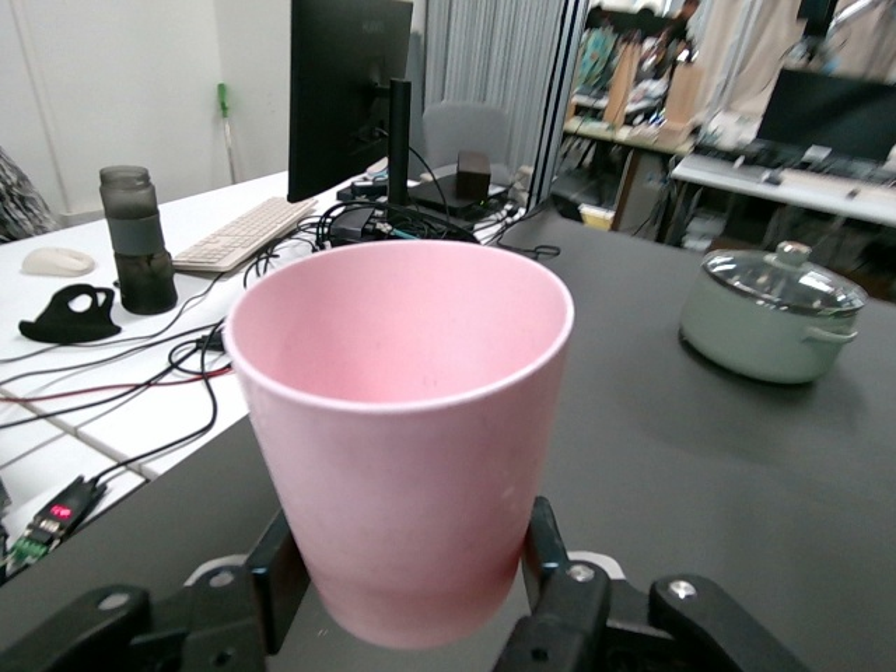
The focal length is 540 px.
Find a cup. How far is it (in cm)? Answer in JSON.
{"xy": [399, 363], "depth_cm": 14.9}
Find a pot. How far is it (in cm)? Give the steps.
Location: (770, 315)
Edge pixels: (747, 375), (802, 245)
Size in pixels = √((802 - 747)² + (375 - 245)²) = 141 px
True size ≈ 21.5 cm
Depth = focal length · true size / size in pixels = 540 · 21.5 / 141 = 82.3 cm
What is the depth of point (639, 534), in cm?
56.8
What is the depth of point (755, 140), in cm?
240.0
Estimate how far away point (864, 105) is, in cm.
222.6
